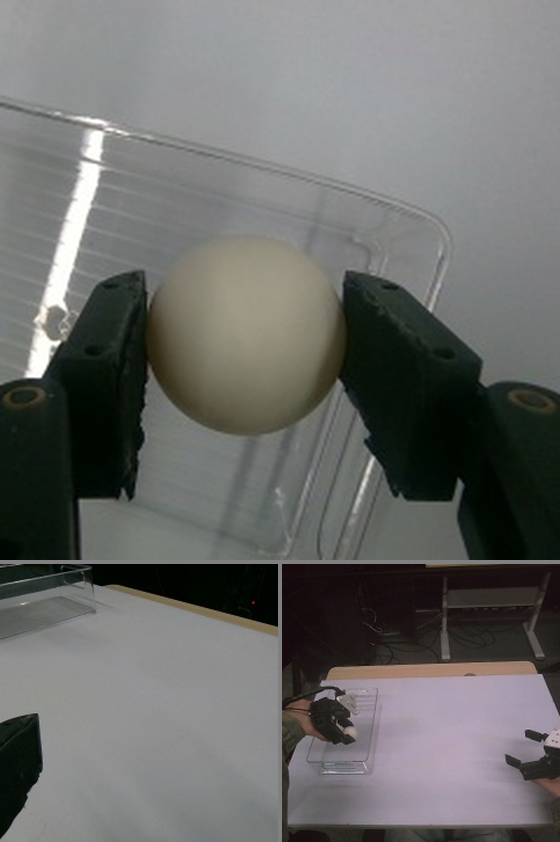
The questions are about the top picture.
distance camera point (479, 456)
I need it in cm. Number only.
7.4

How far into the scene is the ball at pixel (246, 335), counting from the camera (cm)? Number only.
8.8

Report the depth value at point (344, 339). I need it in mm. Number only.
99

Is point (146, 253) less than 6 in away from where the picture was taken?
Nope.

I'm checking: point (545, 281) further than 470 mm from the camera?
Nope.

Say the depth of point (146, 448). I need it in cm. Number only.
23.4

